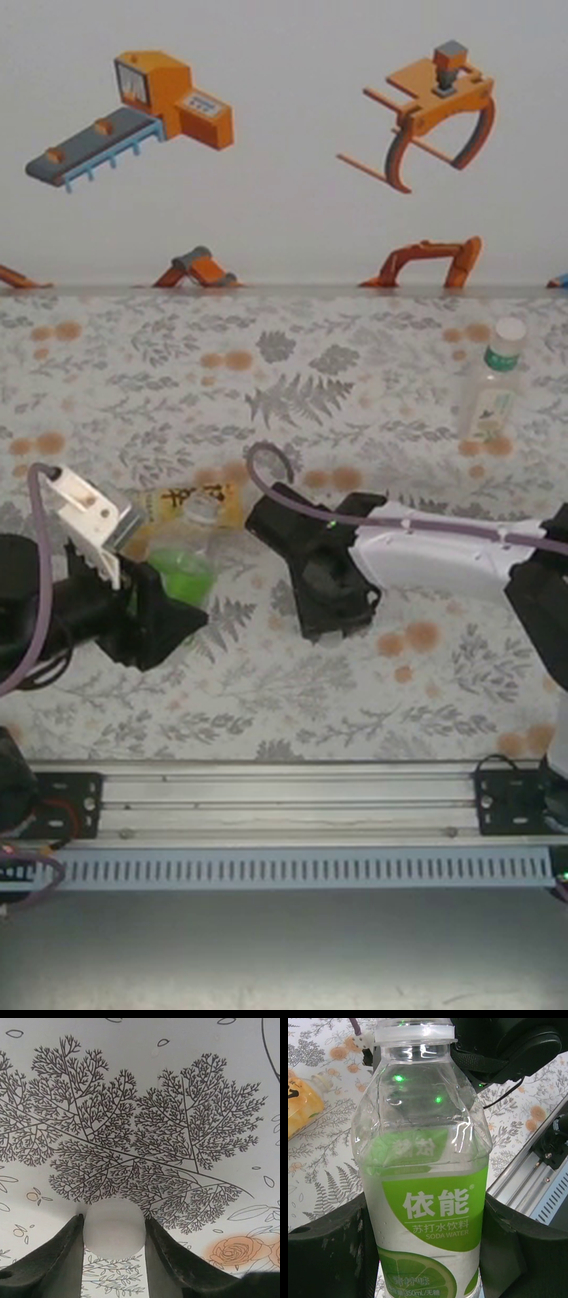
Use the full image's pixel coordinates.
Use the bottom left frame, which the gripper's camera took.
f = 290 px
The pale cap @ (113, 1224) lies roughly 1.6 cm from the fingertips.
